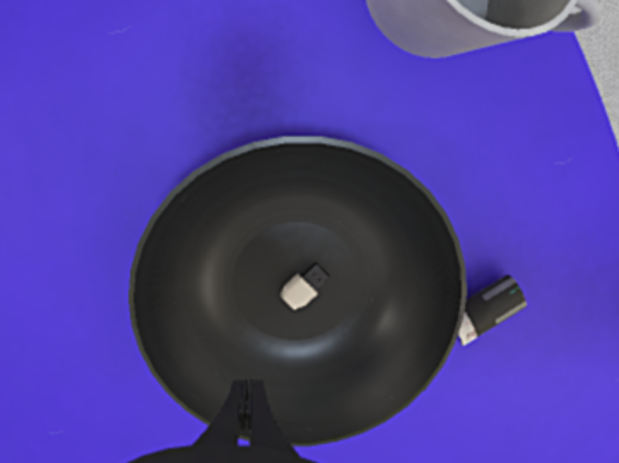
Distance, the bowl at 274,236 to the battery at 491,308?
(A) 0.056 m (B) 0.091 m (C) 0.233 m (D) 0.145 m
D

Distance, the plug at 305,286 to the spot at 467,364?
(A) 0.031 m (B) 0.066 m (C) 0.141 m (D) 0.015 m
C

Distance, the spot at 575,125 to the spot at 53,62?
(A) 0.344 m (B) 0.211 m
A

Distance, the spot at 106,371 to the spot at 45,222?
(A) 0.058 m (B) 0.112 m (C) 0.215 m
B

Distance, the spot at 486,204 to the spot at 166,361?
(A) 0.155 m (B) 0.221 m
B

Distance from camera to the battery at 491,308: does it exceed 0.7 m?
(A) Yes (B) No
B

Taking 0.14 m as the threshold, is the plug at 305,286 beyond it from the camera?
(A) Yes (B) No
A

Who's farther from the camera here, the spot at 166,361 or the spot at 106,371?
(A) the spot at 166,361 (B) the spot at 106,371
B

